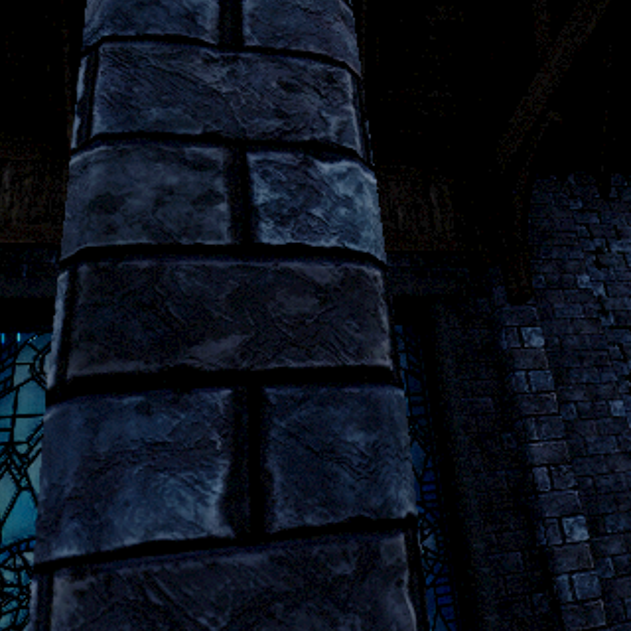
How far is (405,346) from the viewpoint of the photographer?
6711 mm

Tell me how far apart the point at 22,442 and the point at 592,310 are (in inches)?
225

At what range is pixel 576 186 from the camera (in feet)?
24.2

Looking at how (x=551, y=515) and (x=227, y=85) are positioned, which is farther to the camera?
(x=551, y=515)

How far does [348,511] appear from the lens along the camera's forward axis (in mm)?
831

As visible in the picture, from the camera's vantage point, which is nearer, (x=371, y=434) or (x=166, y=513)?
(x=166, y=513)

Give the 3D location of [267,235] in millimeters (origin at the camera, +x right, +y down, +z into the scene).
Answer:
(-67, -121, 985)

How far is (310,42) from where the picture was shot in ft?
3.85

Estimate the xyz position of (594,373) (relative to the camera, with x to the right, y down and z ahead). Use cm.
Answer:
(298, 63, 635)

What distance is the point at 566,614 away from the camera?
5269 millimetres

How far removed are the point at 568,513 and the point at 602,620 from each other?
93cm

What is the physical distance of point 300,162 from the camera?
105 cm

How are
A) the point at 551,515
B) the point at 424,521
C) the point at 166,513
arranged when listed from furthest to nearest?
1. the point at 424,521
2. the point at 551,515
3. the point at 166,513

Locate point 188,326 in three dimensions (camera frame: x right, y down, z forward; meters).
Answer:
(-0.17, 0.02, 0.91)

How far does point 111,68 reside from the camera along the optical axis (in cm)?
110

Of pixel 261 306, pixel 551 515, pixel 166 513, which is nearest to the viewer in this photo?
pixel 166 513

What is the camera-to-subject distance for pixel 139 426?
2.78ft

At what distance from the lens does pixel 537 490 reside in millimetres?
5734

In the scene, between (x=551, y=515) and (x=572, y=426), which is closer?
(x=551, y=515)

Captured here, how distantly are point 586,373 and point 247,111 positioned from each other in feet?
20.1

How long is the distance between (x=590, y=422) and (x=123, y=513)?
20.3 ft

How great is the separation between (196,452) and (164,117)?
539 mm

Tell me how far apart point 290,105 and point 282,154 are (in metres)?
0.11
